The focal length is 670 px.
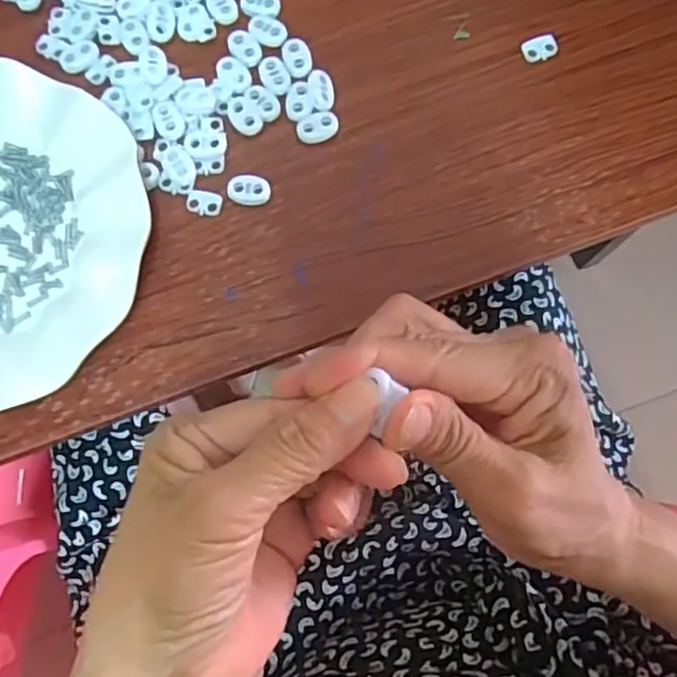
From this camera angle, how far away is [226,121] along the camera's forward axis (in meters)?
0.36

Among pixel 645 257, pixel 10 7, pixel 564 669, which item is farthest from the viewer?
pixel 645 257

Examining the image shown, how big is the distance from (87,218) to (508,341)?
0.775 ft

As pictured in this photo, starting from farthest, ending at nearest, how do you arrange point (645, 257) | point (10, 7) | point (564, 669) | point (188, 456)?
point (645, 257) → point (10, 7) → point (564, 669) → point (188, 456)

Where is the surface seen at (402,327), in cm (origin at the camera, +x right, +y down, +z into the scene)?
(2.5, -0.4, 25.5)

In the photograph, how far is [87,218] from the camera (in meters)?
0.35

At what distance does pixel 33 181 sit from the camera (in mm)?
359

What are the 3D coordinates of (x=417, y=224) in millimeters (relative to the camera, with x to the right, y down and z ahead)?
(42, -61, 358)

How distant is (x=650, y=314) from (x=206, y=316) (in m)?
0.72

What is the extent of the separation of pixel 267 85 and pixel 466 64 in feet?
0.36

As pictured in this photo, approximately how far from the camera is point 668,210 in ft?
1.16

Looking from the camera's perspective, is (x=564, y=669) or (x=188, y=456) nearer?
(x=188, y=456)

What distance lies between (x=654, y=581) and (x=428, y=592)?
21.6 centimetres

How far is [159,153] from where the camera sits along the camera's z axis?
14.19 inches

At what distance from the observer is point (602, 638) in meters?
0.37

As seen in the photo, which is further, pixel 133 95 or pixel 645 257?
pixel 645 257

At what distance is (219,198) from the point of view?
360mm

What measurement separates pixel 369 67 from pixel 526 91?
0.290 feet

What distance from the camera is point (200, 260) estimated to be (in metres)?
0.36

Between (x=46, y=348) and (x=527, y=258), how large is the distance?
0.25 m

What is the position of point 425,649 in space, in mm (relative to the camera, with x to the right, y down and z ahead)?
(48, 173, 372)

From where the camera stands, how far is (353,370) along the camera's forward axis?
21.6cm

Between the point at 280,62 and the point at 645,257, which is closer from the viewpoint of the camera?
the point at 280,62
